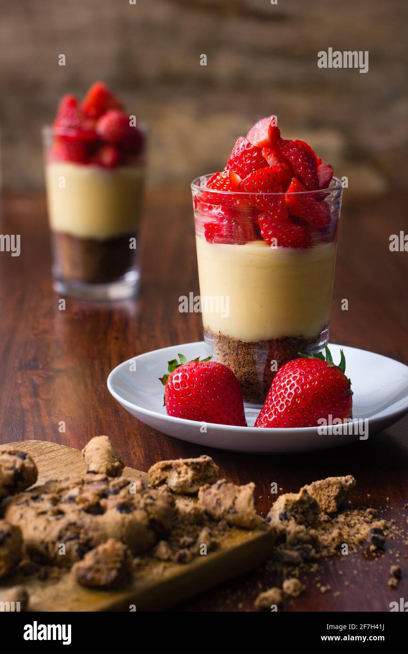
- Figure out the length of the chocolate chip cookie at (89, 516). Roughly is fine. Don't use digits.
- two inches
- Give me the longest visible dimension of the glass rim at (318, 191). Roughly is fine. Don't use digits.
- three inches
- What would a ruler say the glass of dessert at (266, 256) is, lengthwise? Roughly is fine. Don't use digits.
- five inches
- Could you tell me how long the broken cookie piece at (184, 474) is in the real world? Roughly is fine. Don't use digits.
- one inch
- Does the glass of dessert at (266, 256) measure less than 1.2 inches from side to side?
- no
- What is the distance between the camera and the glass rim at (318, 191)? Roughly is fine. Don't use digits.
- twenty-one inches
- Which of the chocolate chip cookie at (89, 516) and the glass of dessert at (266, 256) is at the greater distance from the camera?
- the glass of dessert
